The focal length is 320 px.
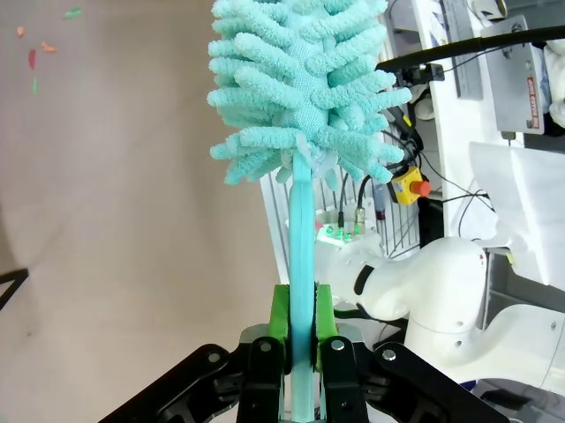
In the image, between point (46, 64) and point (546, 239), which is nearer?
point (46, 64)

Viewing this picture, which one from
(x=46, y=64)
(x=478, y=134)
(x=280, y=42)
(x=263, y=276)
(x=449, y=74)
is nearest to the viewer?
(x=280, y=42)

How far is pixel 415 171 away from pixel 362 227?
8.50 inches

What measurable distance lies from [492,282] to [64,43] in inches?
125.88

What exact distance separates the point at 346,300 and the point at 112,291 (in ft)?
1.346

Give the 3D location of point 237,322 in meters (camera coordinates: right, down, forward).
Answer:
(-0.075, 0.178, 0.514)

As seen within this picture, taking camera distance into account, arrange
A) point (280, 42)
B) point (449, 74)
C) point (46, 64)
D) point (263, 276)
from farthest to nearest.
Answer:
point (449, 74) → point (263, 276) → point (46, 64) → point (280, 42)

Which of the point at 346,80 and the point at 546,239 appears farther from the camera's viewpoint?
the point at 546,239

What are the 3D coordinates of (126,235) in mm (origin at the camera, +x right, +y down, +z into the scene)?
(-220, 27, 414)

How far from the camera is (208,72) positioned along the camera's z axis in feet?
1.407

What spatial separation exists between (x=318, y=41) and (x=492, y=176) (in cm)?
66.7

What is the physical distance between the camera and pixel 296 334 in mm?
112

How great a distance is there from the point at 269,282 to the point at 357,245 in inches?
8.40

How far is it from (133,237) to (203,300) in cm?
14.7

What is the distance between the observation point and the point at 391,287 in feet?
1.568

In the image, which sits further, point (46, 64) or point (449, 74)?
point (449, 74)

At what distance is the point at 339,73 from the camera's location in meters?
0.104

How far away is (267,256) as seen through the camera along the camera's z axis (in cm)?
52.0

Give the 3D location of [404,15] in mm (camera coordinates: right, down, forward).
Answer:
(319, -526, 679)

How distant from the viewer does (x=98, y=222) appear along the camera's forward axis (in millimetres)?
393

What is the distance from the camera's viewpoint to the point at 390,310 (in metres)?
0.489

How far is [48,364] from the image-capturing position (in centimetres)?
37.2

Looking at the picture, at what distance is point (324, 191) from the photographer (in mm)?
701
